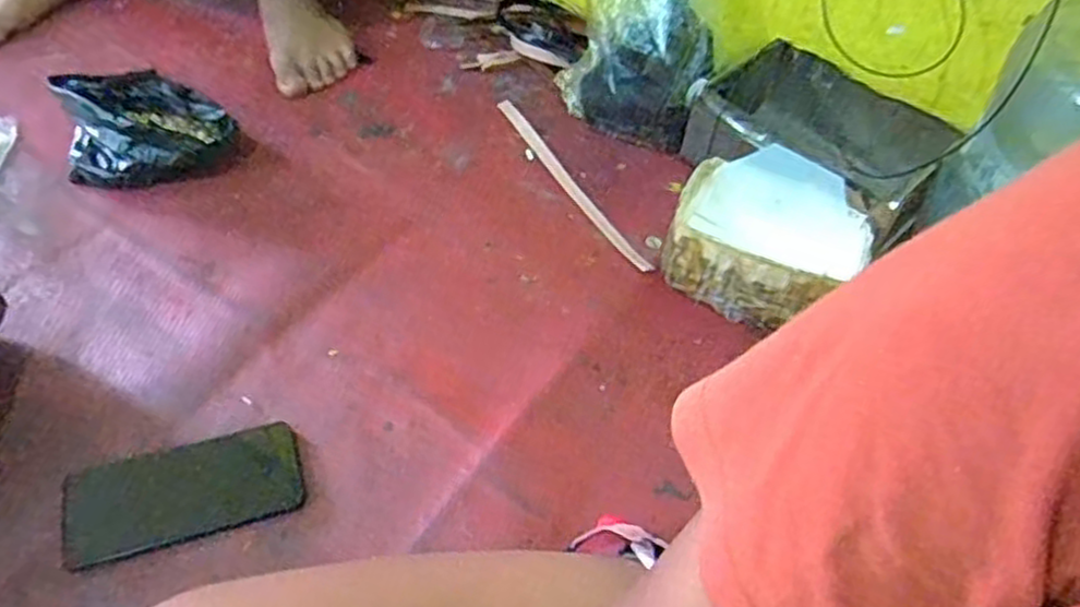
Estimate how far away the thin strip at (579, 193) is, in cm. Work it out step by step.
Edges: (499, 102), (646, 273)
Actual size across the view ≈ 24.9 cm
Size in the image = sqrt((646 - 499)^2 + (273 - 102)^2) = 225 px
Focal length ≈ 780 px
Depth = focal length * actual size / size in the image = 780 * 24.9 / 225 = 86.3 cm
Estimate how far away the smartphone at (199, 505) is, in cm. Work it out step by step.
Edges: (61, 526), (302, 463)
Actual size across the view ≈ 18.8 cm
Size in the image = sqrt((302 - 61)^2 + (526 - 463)^2) = 249 px
Depth = focal length * actual size / size in the image = 780 * 18.8 / 249 = 58.9 cm
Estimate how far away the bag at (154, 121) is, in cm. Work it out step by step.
Edges: (71, 142), (240, 132)
Actual size across the view ≈ 17.6 cm
Size in the image = sqrt((240 - 71)^2 + (142 - 132)^2) = 169 px
Depth = focal length * actual size / size in the image = 780 * 17.6 / 169 = 81.2 cm
